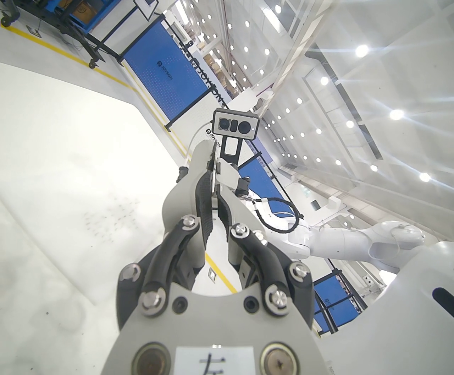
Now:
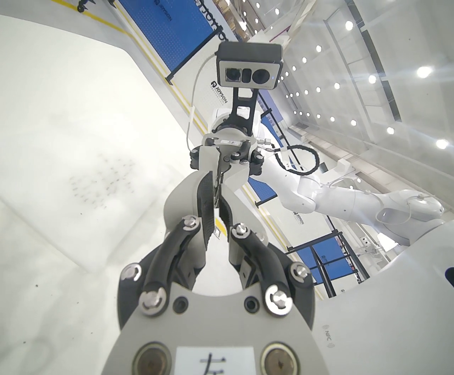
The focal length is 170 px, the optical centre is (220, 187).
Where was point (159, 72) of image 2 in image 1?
[159, 121]
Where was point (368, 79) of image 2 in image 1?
[346, 124]
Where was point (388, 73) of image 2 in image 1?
[363, 118]
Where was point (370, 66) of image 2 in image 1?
[346, 113]
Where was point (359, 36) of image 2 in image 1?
[334, 88]
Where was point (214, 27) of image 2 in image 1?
[208, 84]
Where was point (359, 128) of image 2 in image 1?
[344, 167]
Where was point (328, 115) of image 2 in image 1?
[314, 157]
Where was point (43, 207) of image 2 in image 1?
[59, 239]
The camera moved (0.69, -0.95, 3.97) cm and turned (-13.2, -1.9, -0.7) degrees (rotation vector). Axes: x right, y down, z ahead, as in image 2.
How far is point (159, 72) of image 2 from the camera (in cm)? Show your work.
In image 1: (159, 121)
Lens distortion: small
Corrected for the turn = (159, 121) rotated by (13.2, 1.9, 0.7) degrees = (159, 71)
Shift in y = 71 - 72 = -1 px, too small to triangulate
Depth by eye ≈ 268.4 cm
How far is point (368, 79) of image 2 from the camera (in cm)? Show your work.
In image 1: (346, 124)
Lens distortion: too large to triangulate
Depth by eye ≈ 451.3 cm
